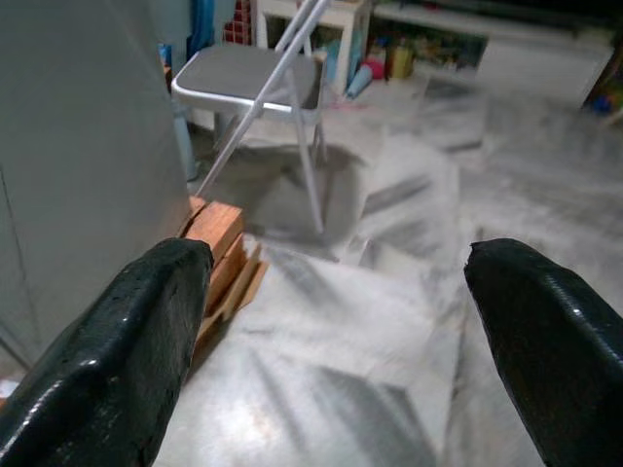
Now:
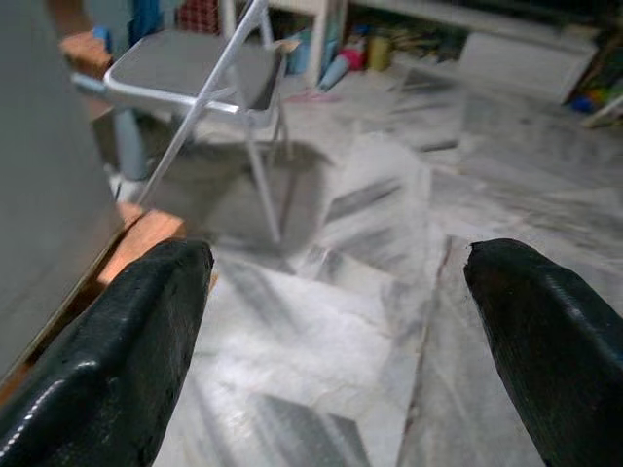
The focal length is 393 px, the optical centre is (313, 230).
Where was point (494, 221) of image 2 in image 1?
[522, 213]
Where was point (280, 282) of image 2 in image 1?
[326, 269]
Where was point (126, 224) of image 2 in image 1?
[193, 212]
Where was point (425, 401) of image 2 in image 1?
[469, 372]
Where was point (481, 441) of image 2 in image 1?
hidden
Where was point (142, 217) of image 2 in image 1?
[205, 207]
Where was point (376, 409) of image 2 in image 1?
[423, 379]
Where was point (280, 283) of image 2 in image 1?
[326, 270]
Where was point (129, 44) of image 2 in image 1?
[187, 57]
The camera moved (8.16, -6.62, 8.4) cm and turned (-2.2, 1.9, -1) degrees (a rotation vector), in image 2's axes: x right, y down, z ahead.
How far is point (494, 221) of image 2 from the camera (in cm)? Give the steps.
In image 1: (522, 213)
Lens distortion: small
With the camera's turn undone = (522, 213) rotated by (2.2, -1.9, 1) degrees = (506, 202)
Parallax in y = 202 - 221 = -19 px
Pixels from centre = 202 - 230 = -28 px
Depth = (focal length × move down - pixels from centre × move ahead) / parallax = (393 × (-6.62) - (-28) × 8.4) / (-19) = (-2601.66 - (-235.2)) / (-19) = -2366.46 / (-19) = 124.6 cm
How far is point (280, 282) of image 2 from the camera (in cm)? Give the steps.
In image 1: (326, 269)
Lens distortion: small
With the camera's turn undone = (326, 269) rotated by (2.2, -1.9, 1) degrees = (312, 254)
Parallax in x = 312 - 280 = 32 px
Pixels from centre = 312 - 313 = -1 px
Depth = (focal length × move right - pixels from centre × move ahead) / parallax = (393 × 8.16 - (-1) × 8.4) / 32 = (3206.88 - (-8.4)) / 32 = 3215.28 / 32 = 100.5 cm
